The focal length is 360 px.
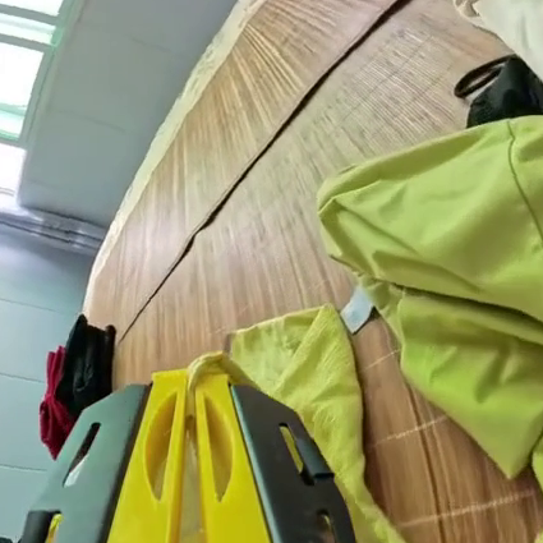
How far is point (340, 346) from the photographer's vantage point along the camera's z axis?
15.45 inches

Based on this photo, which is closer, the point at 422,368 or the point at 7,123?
the point at 422,368

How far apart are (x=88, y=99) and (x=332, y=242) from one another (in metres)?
2.581

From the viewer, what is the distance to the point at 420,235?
0.257m

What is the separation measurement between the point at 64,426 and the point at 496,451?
1.283m

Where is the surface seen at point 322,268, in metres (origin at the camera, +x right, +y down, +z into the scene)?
(0.068, -0.005, 0.490)

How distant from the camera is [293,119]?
0.694m

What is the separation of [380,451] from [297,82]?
69.0 cm

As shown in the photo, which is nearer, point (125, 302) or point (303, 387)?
point (303, 387)

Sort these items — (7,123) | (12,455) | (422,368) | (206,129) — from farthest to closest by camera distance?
(7,123), (12,455), (206,129), (422,368)

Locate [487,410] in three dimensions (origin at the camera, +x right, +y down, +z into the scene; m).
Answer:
(0.162, 0.086, 0.226)

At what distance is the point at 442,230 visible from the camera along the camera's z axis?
0.233 metres

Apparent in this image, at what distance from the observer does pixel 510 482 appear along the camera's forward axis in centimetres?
21.2

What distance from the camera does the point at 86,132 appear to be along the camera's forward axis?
241.7 centimetres

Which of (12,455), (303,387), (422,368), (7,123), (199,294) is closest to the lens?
(422,368)

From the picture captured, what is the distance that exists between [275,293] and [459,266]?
34.0cm

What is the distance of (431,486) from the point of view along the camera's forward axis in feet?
0.849

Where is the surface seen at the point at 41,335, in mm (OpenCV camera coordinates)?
(-1798, 406, 2405)

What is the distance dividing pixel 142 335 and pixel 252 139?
604mm

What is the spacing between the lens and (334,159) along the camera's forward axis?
0.549 meters

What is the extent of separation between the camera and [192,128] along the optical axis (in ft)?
4.172

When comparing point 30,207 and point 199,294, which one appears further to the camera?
point 30,207

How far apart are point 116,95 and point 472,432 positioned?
2.732 meters
